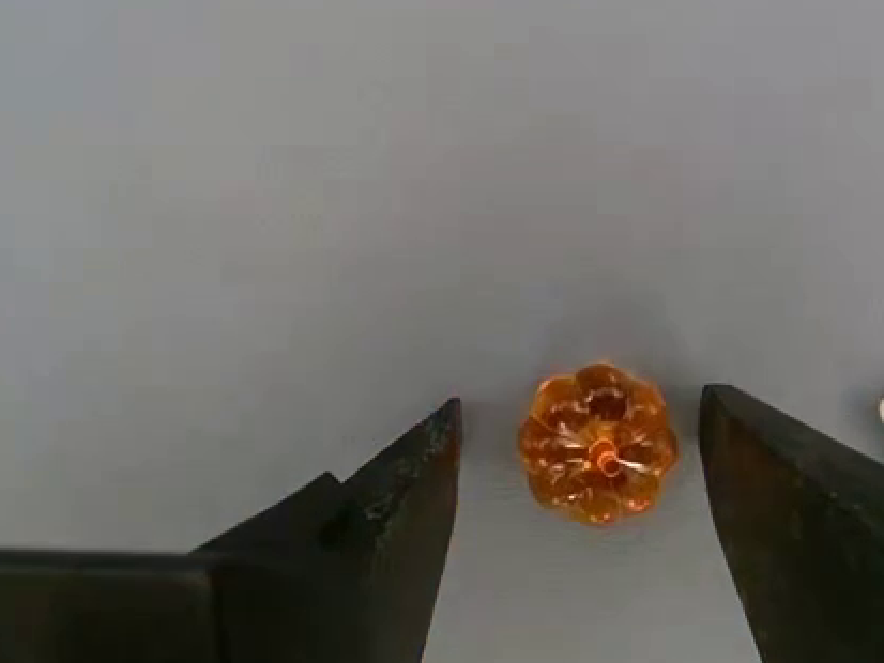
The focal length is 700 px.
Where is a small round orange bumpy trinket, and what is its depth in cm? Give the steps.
Pixel: (596, 439)
Endpoints: (524, 467), (668, 424)
Size in the image = √((668 − 524)² + (467 − 424)²) = 150 px
True size ≈ 2.3 cm
Distance = focal length × true size / size in the image = 700 × 2.3 / 150 = 10.7 cm
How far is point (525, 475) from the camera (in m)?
0.107
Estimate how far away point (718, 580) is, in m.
0.110
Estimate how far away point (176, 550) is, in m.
0.105
